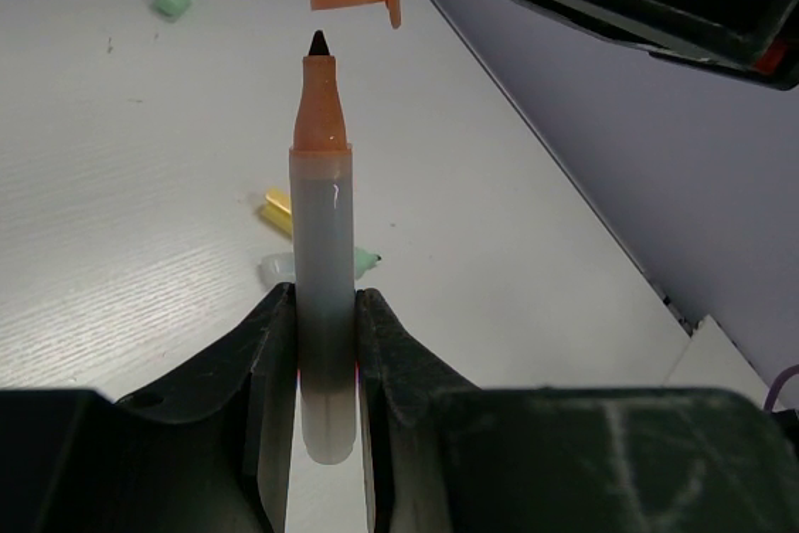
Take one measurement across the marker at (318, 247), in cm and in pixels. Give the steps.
True span ~ 1.3 cm
Edge pixels: (294, 248), (353, 246)
Apparent span = sqrt((353 - 294)**2 + (248 - 246)**2) = 59 px
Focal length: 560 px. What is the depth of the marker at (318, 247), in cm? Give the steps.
Depth = focal length * true span / apparent span = 560 * 1.3 / 59 = 12.3 cm
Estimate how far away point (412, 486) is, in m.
0.031
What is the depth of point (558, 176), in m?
0.673
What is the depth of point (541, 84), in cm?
73.4
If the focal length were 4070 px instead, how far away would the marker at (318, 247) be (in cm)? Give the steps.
Depth = focal length * true span / apparent span = 4070 * 1.3 / 59 = 89.7 cm
